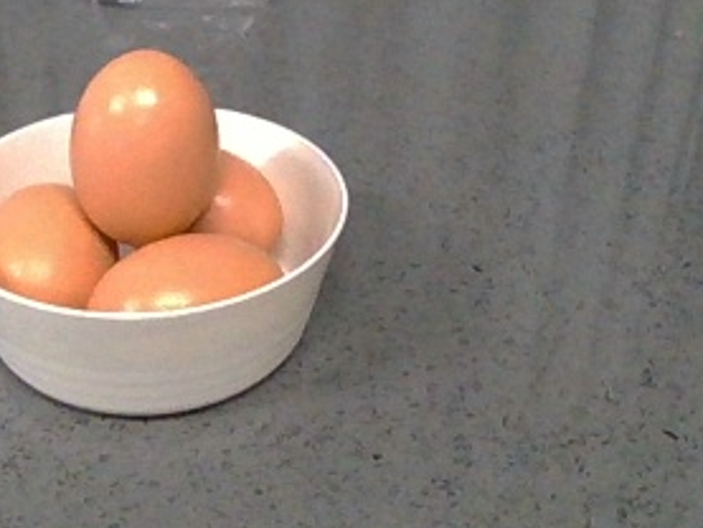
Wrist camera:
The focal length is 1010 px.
The smooth orange-brown egg at (145, 148) from the round white bowl at (138, 356), distance? No need to be exact.

roughly 57 mm

How much farther from the camera is the spot at (369, 41) than the spot at (308, 382)? No need to be exact.

roughly 232 mm

Am I right that the spot at (379, 371) is closer to the camera than the round white bowl at (138, 356), or not? Return a boolean.

false

Depth-wise, the spot at (295, 77) or the spot at (24, 341): which comes first?

the spot at (24, 341)

